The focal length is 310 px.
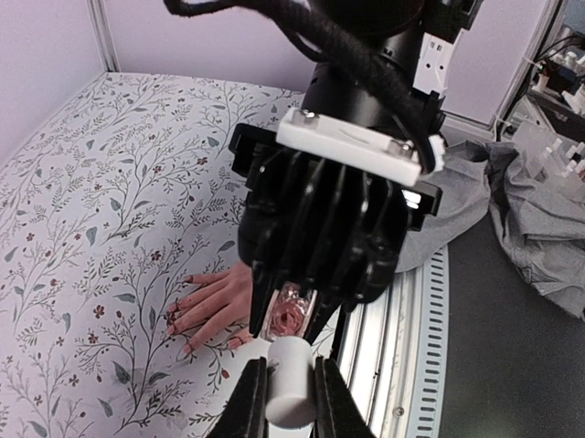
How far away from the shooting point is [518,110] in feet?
2.282

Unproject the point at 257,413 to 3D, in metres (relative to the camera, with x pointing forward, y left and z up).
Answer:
(0.062, 0.008, -0.046)

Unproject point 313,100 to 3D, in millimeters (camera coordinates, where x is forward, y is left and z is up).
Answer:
(155, -12, 59)

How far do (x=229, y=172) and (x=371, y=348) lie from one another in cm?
32.0

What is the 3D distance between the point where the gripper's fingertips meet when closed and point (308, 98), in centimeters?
13.3

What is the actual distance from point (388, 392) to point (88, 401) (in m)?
0.332

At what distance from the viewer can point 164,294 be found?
34.5cm

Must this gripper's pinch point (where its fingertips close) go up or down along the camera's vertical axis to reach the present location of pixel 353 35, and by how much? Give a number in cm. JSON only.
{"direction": "up", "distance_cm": 13.2}

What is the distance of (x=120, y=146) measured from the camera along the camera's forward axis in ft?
1.648

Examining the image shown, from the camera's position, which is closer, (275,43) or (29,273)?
(29,273)

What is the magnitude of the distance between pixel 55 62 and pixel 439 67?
0.803 meters

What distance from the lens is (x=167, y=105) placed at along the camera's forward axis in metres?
0.582

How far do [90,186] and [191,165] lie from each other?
0.586ft

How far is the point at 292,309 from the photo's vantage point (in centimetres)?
14.9

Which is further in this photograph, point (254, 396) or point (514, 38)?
point (514, 38)

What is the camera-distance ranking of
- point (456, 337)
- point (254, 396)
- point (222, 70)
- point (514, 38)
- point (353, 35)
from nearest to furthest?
point (254, 396) < point (353, 35) < point (456, 337) < point (514, 38) < point (222, 70)

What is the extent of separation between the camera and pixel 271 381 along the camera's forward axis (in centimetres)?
7.8

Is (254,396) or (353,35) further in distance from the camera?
(353,35)

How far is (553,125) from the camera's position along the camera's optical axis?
2.295ft

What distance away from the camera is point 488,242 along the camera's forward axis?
0.414 metres

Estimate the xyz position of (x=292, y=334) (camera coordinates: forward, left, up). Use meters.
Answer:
(0.150, -0.001, -0.061)

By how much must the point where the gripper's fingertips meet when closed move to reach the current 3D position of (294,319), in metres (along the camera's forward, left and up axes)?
(0.056, -0.002, -0.001)

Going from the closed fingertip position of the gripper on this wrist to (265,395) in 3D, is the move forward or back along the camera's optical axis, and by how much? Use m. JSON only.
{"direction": "back", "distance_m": 0.021}

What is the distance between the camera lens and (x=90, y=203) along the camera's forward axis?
1.380 feet

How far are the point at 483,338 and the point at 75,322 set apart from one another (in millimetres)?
511

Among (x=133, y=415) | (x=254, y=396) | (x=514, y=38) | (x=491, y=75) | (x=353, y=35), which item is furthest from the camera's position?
(x=491, y=75)

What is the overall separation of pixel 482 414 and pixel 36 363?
1.769ft
